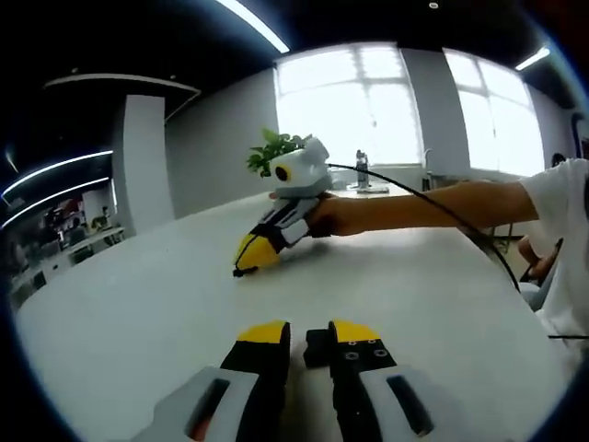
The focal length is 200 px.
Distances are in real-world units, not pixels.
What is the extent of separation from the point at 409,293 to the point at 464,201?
0.18 m

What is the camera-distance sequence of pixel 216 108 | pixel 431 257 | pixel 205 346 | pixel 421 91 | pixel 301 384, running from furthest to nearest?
1. pixel 216 108
2. pixel 421 91
3. pixel 431 257
4. pixel 205 346
5. pixel 301 384

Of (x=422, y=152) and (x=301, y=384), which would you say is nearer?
(x=301, y=384)

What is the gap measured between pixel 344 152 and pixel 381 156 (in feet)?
1.43

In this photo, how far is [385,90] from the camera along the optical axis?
171.7 centimetres

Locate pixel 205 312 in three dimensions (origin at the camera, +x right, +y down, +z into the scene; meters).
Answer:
(-0.092, 0.077, 0.157)

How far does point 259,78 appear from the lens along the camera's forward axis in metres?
1.96

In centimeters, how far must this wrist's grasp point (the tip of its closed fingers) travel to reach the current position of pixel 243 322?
5.6

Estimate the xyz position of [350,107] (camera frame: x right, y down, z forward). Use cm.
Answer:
(55.6, -145.5, 192.1)

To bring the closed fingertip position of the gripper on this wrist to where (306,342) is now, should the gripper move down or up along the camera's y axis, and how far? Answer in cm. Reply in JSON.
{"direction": "down", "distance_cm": 2.6}

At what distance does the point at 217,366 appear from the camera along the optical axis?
9.7 centimetres

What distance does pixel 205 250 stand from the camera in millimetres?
334

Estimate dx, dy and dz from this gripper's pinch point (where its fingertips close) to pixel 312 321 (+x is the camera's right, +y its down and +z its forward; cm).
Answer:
(1.0, 1.9, 1.5)

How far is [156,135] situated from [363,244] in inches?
114.11

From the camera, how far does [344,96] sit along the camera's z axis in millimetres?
1890

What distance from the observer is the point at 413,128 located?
1.77 meters

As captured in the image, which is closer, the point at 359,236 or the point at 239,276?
the point at 239,276

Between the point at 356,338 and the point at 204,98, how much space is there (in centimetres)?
332.3

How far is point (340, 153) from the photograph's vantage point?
84.14 inches

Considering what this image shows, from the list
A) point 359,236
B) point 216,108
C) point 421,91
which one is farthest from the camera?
point 216,108

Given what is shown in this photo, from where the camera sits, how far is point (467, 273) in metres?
0.15

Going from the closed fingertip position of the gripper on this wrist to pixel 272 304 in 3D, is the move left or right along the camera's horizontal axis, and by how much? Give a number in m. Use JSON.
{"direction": "left", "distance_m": 0.025}

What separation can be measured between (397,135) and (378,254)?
2217 millimetres

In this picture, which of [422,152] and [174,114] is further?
[174,114]

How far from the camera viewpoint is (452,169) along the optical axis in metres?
1.68

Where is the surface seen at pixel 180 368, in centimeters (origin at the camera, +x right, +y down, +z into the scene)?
(-8.5, 9.6, 9.0)

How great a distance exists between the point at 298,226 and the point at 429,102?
2.42 m
